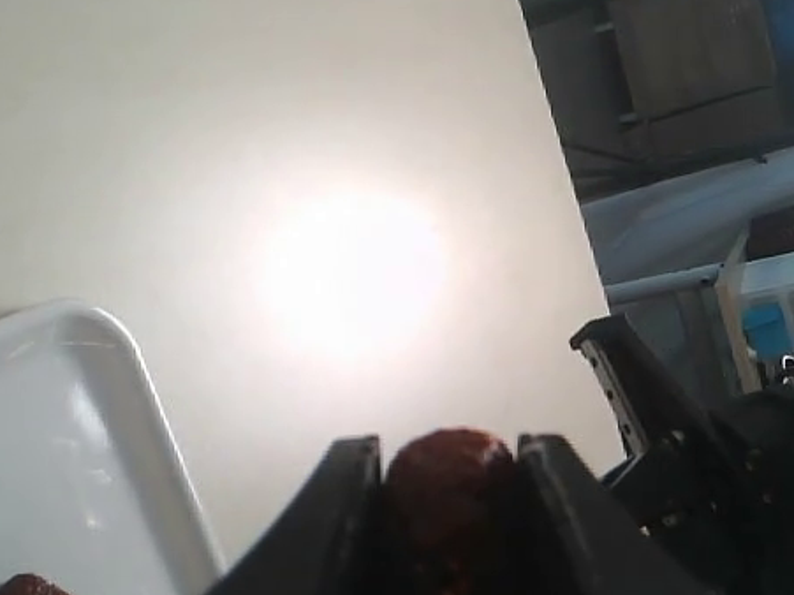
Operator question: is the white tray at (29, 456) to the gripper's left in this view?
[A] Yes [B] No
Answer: [A] Yes
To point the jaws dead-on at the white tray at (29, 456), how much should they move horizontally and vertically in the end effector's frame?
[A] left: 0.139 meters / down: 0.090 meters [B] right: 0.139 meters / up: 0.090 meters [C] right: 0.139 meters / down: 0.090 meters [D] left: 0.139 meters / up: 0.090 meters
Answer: [A] left: 0.139 meters / down: 0.090 meters
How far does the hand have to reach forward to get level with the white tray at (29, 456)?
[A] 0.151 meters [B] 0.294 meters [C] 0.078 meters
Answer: [A] 0.151 meters
